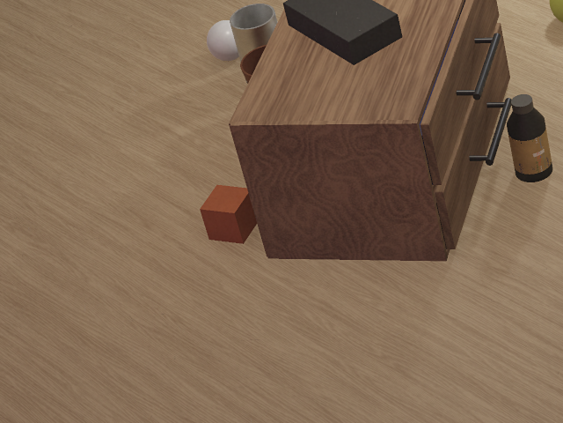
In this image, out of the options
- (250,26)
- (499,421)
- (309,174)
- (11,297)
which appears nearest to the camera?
(499,421)

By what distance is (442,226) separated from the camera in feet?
8.93

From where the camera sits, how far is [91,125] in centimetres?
320.3

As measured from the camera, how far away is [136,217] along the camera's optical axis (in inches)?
117.29

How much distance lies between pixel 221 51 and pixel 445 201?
0.67 m

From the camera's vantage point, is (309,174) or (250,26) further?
(250,26)

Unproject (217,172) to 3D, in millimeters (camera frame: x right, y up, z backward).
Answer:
(-97, 60, -3025)

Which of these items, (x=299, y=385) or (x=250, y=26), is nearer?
(x=299, y=385)

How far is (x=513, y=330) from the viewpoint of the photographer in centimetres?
260.1

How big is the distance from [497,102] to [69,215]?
669mm

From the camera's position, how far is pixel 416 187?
2.67 meters

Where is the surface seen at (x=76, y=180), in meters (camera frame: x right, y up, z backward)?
(-0.319, 0.049, -3.091)

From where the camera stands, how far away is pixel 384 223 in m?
2.73

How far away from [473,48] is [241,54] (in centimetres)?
47.2

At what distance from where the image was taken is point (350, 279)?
2.75 meters

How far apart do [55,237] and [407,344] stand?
63.5 cm

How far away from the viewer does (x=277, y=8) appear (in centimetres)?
336.2
